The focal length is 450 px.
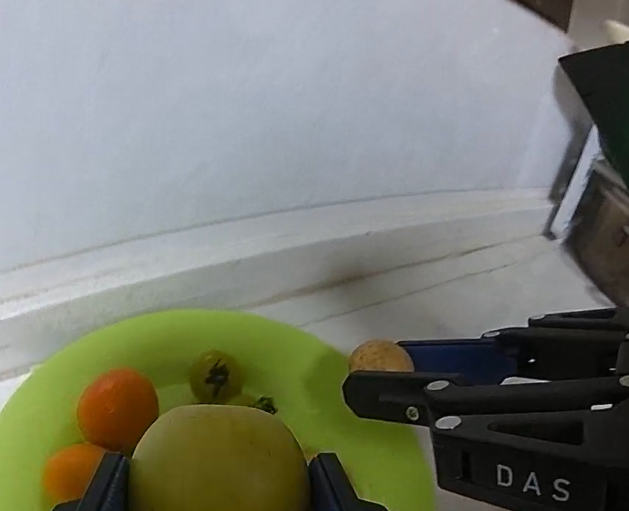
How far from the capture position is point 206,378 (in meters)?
0.21

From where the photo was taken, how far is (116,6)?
0.17m

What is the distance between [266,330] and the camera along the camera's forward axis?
0.867ft

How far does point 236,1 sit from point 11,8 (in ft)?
0.35

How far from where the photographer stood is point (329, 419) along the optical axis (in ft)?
0.75

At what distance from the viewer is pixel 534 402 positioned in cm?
10.3

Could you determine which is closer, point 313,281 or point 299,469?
point 299,469

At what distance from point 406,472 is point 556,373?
0.10 m

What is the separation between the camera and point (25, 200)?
0.633 feet

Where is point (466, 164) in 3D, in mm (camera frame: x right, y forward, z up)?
(140, 391, 86)

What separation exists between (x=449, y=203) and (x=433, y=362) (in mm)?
250

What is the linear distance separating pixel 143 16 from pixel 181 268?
0.485ft

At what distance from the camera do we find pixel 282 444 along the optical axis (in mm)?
103

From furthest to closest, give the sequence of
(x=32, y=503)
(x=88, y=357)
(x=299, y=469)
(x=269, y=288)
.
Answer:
(x=269, y=288), (x=88, y=357), (x=32, y=503), (x=299, y=469)

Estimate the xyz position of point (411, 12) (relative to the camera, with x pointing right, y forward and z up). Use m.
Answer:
(0.071, 0.265, 0.163)

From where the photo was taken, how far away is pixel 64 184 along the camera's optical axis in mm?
202

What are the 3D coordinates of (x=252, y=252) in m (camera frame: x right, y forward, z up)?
(-0.040, 0.287, 0.002)

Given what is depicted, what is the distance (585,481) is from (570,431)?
0.052 ft

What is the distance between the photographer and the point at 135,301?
25.0 cm

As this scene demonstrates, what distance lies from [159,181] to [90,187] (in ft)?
0.13

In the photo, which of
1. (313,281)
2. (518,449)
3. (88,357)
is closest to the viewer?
(518,449)

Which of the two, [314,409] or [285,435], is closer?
[285,435]

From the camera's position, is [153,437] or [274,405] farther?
[274,405]
